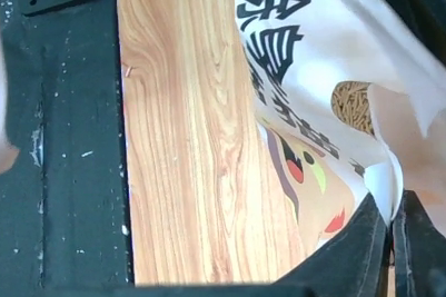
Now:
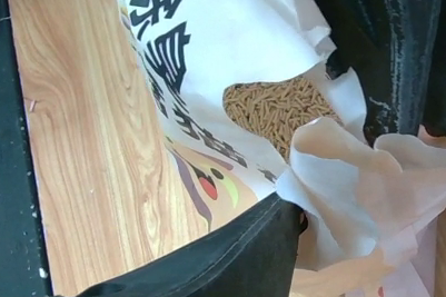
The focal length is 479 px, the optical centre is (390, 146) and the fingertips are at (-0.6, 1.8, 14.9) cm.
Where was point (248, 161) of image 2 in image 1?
[341, 153]
